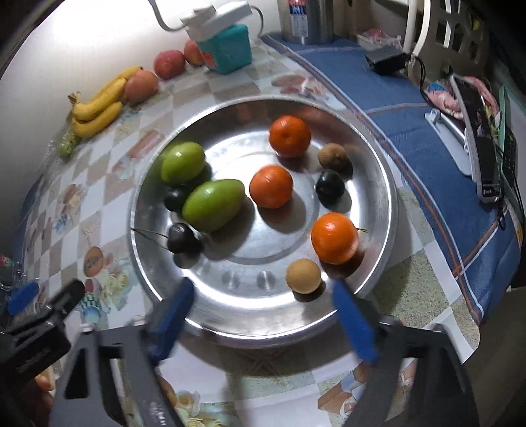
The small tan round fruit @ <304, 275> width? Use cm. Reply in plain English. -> The width of the small tan round fruit @ <304, 275> is 2.5 centimeters.
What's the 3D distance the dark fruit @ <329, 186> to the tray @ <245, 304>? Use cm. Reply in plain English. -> The estimated distance from the tray @ <245, 304> to the dark fruit @ <329, 186> is 11.6 centimeters.
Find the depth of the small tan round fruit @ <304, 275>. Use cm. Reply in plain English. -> The distance between the lens and the small tan round fruit @ <304, 275> is 13.4 centimeters.
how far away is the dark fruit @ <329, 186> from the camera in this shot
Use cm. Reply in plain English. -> The dark fruit @ <329, 186> appears at a camera distance of 15.5 centimeters.
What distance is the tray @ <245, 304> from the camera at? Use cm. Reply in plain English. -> The tray @ <245, 304> lies at roughly 14.9 centimeters from the camera.
